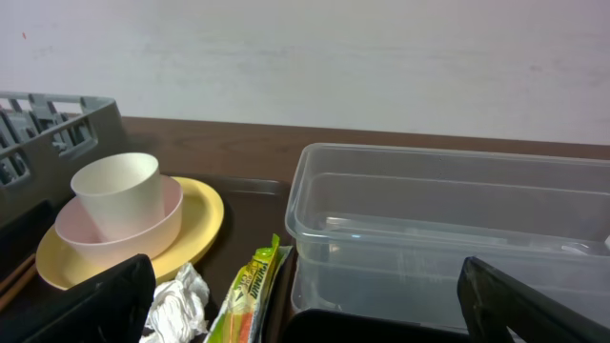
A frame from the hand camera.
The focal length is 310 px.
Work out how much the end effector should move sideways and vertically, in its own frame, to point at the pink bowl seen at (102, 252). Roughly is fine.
The gripper should go 7 inches to the left and 5 inches down.
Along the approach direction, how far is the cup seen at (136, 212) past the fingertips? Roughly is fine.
Approx. 7 inches.
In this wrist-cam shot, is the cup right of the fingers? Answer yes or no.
No.
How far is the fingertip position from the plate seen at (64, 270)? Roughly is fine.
roughly 13 inches
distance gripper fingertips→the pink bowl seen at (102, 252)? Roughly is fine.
Close to 11 inches.
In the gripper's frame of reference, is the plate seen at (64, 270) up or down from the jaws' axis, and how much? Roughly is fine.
In gripper coordinates, the vertical correction needed to align with the plate seen at (64, 270) is 6 inches down.
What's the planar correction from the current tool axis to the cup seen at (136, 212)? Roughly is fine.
To line the gripper up with the cup seen at (136, 212) in its own frame, it should move 6 inches to the left and 3 inches down.
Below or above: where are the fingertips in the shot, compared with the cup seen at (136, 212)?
In the shot, the fingertips are below the cup seen at (136, 212).
